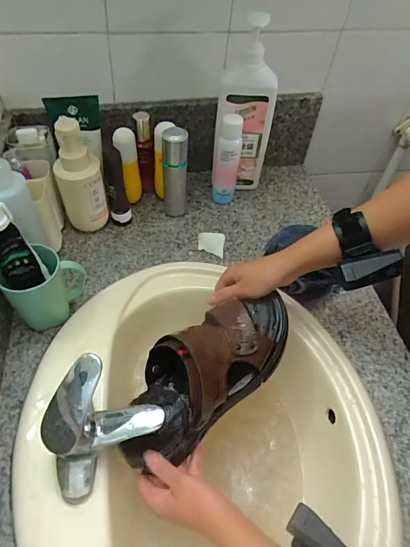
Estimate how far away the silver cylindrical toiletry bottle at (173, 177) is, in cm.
66.4
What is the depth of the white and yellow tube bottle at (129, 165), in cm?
68.4
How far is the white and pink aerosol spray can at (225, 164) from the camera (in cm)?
68.5
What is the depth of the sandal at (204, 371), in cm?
45.3
